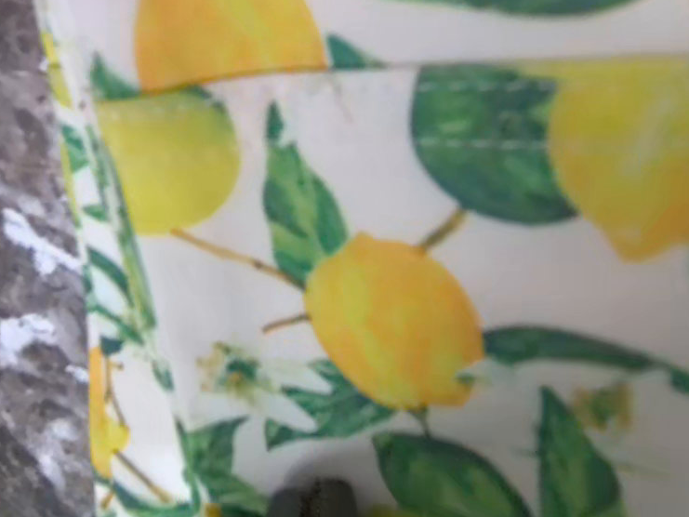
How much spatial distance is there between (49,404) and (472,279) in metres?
0.096

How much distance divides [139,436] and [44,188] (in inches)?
1.67

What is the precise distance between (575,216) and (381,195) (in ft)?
0.068

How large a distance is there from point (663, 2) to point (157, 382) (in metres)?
0.082

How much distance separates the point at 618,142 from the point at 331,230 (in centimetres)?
3.2

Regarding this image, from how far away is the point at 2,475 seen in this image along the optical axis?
145 millimetres

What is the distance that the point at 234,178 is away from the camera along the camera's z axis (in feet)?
0.250

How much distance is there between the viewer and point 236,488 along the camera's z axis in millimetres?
97

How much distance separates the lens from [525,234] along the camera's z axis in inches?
2.73

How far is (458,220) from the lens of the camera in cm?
7.1

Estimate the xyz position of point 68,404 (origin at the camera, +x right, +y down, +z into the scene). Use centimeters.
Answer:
(-5.5, 2.6, 12.7)

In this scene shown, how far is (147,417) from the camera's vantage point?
0.103m

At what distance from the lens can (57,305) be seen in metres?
0.116

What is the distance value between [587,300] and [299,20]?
0.139 ft

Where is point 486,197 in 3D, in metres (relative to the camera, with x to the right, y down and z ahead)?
(0.015, -0.007, 0.069)

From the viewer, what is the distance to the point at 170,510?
109 millimetres

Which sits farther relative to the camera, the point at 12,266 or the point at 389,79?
the point at 12,266

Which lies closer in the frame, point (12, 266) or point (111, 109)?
point (111, 109)

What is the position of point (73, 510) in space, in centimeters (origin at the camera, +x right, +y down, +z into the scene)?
(-5.9, 5.0, 14.0)

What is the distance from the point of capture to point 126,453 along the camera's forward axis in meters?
0.109
